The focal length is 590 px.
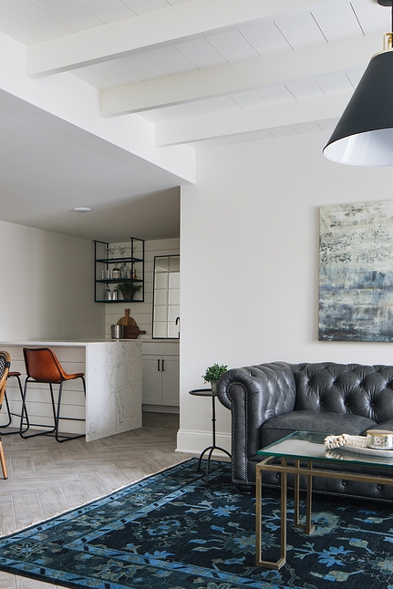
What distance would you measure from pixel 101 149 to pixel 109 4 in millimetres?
1531

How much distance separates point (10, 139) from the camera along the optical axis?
4286 mm

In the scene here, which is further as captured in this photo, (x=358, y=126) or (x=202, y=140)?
(x=202, y=140)

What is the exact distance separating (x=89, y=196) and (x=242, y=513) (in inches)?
149

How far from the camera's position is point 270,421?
3.98 metres

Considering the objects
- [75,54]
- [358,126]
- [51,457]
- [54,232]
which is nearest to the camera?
[358,126]

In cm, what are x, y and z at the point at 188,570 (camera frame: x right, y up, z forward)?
(-4, -125, 261)

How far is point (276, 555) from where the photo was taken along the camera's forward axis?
2.78 metres

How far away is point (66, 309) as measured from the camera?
8.56 m

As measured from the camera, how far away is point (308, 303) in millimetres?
4950

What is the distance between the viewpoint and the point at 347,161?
2.78 meters

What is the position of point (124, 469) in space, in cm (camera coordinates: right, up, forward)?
(-57, -138, 459)

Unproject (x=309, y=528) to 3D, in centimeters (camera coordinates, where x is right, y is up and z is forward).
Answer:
(60, -123, 307)

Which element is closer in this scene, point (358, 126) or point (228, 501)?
point (358, 126)

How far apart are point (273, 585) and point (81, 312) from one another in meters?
6.84

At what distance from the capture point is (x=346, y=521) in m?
3.31

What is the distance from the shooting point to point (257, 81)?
3.79m

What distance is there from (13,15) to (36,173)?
2134 mm

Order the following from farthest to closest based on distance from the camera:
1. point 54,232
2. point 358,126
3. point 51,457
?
point 54,232, point 51,457, point 358,126

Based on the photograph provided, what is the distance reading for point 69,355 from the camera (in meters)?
6.15

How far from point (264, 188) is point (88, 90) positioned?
5.75 feet

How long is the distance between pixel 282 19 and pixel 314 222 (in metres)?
1.96

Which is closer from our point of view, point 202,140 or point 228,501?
point 228,501
